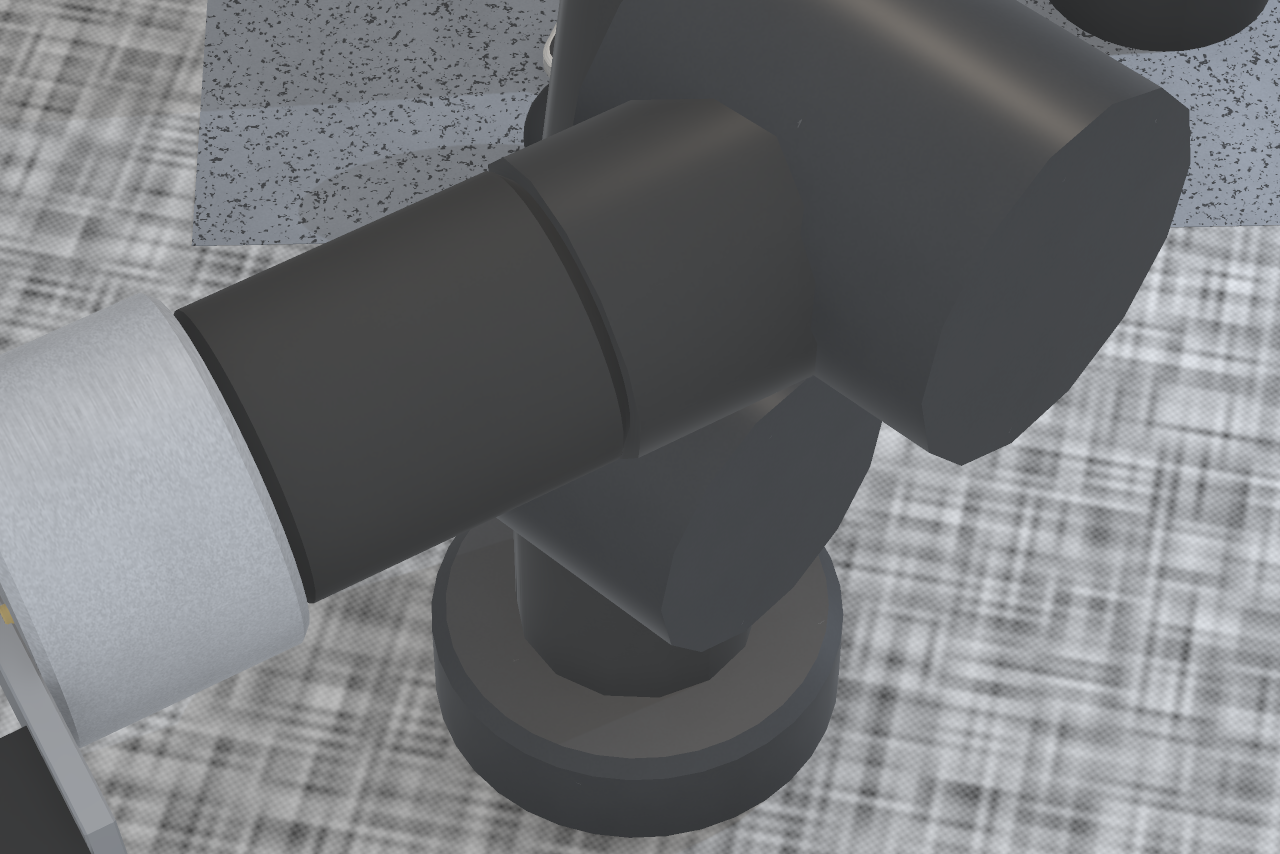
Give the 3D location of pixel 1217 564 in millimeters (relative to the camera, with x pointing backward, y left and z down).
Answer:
(-1041, -161, 38)

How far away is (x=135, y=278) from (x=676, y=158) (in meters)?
0.438

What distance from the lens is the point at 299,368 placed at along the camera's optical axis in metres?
0.678

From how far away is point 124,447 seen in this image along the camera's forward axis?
0.664 metres

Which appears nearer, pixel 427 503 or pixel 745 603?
pixel 427 503

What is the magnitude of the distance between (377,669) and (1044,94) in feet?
1.250

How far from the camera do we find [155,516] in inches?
26.11

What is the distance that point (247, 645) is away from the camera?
0.684m

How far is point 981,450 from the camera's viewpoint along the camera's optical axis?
732 mm

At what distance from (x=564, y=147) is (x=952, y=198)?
76mm

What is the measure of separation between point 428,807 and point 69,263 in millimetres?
224

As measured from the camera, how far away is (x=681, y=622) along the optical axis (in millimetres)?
904

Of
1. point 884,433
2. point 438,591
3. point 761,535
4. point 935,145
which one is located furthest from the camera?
point 884,433

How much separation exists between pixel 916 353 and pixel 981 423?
3.9 centimetres

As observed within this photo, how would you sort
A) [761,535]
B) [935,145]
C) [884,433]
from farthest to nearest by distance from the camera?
[884,433] > [761,535] > [935,145]

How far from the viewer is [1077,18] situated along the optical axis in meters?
1.173

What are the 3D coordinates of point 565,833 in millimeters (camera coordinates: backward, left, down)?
(-985, 20, 107)

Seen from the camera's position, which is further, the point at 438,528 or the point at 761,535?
the point at 761,535

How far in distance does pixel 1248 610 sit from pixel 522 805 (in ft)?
0.690

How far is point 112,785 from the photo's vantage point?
3.261 feet

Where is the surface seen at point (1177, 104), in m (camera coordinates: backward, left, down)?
(-0.713, -0.103, -0.062)

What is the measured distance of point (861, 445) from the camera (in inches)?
36.64
